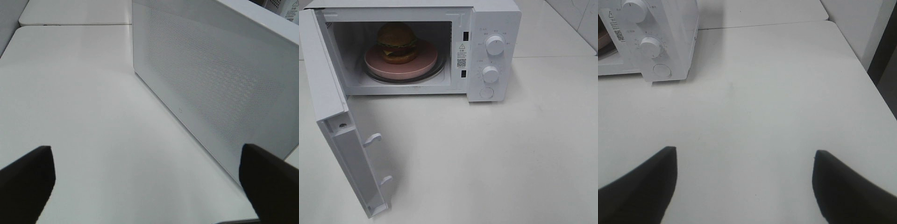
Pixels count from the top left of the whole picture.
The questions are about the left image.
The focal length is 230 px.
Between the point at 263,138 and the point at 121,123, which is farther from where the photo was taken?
the point at 121,123

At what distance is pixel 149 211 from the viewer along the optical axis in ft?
1.107

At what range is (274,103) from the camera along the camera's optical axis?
9.67 inches

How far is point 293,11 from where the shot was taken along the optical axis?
44.3 cm

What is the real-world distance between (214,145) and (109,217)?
0.194 metres

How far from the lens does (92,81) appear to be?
1.695 ft

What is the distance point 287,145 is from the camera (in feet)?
0.832

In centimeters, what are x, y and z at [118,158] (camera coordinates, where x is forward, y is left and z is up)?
(39.3, 5.1, -9.6)

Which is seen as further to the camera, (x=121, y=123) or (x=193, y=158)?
(x=121, y=123)

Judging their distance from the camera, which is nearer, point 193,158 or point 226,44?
point 226,44

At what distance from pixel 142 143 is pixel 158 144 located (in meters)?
0.030

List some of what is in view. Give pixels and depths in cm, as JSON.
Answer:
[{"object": "open door", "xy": [219, 79], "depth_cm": 30.3}, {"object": "bare white tabletop", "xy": [93, 117], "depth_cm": 45.0}]

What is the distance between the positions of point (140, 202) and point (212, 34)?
258mm

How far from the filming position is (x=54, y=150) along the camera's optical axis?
1.312 feet

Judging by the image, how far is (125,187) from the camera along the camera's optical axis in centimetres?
36.0

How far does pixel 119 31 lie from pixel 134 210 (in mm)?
483

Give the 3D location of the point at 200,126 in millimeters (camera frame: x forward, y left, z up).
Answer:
(392, -87, -42)

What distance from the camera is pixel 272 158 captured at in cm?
10.1
